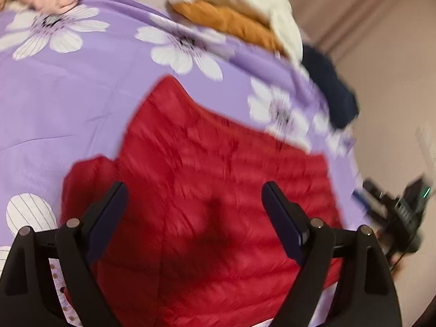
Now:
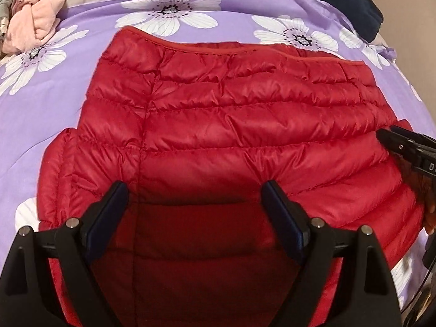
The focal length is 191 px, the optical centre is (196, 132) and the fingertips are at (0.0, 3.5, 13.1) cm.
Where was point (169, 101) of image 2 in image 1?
[191, 162]
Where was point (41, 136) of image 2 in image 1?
[47, 132]
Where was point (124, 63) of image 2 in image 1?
[163, 112]
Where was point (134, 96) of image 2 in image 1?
[165, 145]
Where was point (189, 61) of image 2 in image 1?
[208, 132]
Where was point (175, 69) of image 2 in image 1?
[198, 135]
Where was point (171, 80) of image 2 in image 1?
[192, 143]
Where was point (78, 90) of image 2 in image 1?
[92, 98]
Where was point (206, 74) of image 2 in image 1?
[217, 148]
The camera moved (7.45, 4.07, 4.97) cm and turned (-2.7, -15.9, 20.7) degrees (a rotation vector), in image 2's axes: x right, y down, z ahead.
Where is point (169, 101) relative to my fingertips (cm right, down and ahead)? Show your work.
Match in image 1: (191, 162)
Lens distortion: small
With the camera's turn undone = (191, 162) rotated by (2.7, 15.9, -20.7) degrees = (254, 144)
Disparity in x = 254 - 169 = 85 px
Pixels from centre = 254 - 196 = 58 px
Depth = (focal length * move right - pixels from centre * move ahead) / disparity = (191 * 7.45 - 58 * 4.97) / 85 = (1422.95 - 288.26) / 85 = 1134.69 / 85 = 13.3 cm
Right of the camera = (x - centre x) * depth / focal length = (169 - 196) * 13.3 / 191 = -1.9 cm
Down from the camera = (y - centre y) * depth / focal length = (101 - 132) * 13.3 / 191 = -2.2 cm
From the fingertips = (right, down, depth) - fingertips = (-1.9, -2.2, 13.3) - (0.0, 3.5, 13.1) = (-1.9, -5.7, 0.2) cm
Would closing now pinch that exact spot? no
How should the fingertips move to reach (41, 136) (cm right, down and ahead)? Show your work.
Match in image 1: (47, 132)
Lens distortion: too large to triangulate
Estimated depth ≈ 18.1 cm
Right of the camera ≈ -19.4 cm
Down from the camera ≈ 0.6 cm
From the fingertips = (right, down, depth) - fingertips = (-19.4, 0.6, 18.1) - (0.0, 3.5, 13.1) = (-19.4, -2.9, 5.0) cm
Would closing now pinch that exact spot? no
